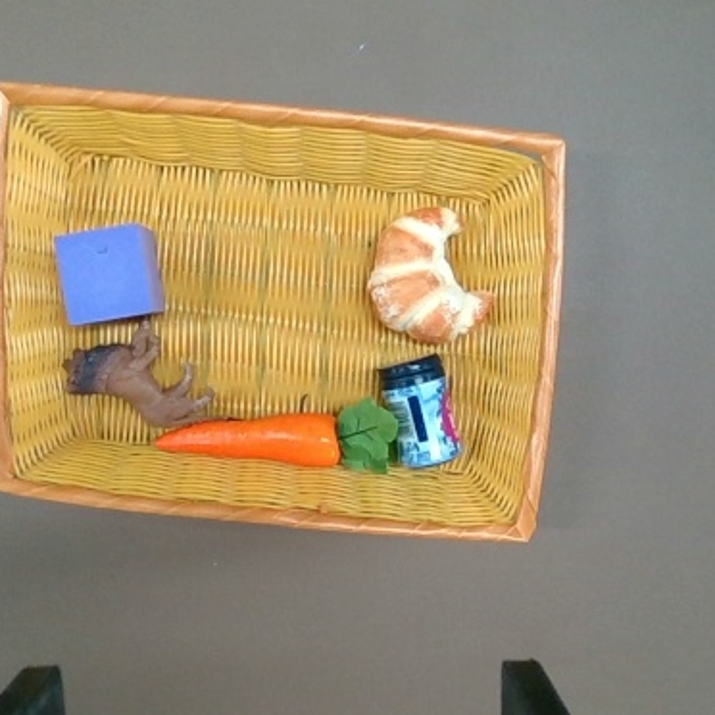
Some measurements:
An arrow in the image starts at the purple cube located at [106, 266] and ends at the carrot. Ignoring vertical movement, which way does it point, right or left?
Right
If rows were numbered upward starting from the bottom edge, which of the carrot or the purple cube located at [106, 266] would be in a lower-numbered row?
The carrot
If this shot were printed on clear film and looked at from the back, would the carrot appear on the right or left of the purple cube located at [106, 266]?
Left
